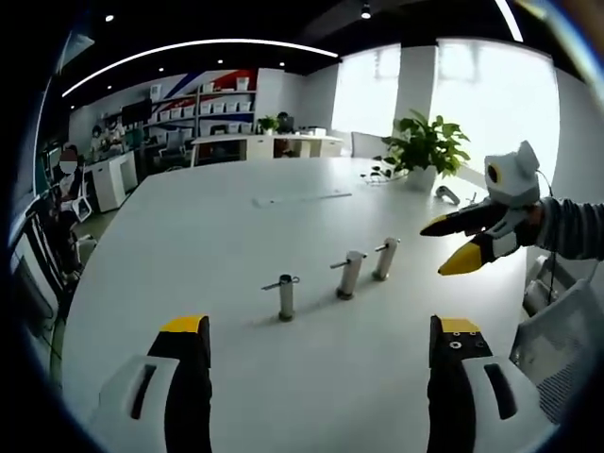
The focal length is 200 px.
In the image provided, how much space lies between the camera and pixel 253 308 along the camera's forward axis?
223mm

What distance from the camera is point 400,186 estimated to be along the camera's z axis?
0.801m

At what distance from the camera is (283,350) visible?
180 millimetres

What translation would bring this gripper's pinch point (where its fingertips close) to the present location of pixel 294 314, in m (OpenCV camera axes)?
(-0.027, 0.041, 0.108)

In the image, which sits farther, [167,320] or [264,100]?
[264,100]

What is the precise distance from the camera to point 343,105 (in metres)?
3.680

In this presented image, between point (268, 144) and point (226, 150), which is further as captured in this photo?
point (226, 150)

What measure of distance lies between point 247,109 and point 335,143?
2.749 m

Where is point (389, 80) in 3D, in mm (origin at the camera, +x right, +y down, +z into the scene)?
(1290, -2595, 2558)

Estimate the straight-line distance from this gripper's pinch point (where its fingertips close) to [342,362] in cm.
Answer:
9.9

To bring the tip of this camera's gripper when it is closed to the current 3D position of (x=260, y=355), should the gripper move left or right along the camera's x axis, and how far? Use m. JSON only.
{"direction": "left", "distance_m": 0.058}

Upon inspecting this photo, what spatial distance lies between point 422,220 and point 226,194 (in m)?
0.560

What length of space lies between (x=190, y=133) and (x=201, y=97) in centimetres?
99.3

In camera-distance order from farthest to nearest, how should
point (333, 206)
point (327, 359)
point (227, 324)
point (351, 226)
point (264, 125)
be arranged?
point (264, 125) > point (333, 206) > point (351, 226) > point (227, 324) > point (327, 359)

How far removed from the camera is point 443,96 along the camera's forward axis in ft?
6.010

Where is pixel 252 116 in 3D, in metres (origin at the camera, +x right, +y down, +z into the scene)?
(-1.586, -2.917, 4.333)

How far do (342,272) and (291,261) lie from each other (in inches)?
3.18

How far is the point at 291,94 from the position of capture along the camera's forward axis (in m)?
4.611

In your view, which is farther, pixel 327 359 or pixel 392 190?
pixel 392 190

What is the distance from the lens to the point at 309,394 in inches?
5.49

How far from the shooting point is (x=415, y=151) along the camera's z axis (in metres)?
0.707

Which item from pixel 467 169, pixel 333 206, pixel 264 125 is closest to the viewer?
pixel 333 206

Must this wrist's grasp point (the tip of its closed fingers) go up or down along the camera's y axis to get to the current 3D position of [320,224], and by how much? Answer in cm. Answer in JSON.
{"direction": "up", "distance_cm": 7.3}

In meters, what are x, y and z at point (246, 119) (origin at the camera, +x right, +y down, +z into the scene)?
(-1.717, -2.823, 4.296)

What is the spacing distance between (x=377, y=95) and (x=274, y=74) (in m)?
3.133

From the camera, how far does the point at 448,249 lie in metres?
0.383

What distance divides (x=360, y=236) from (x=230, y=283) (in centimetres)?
26.3
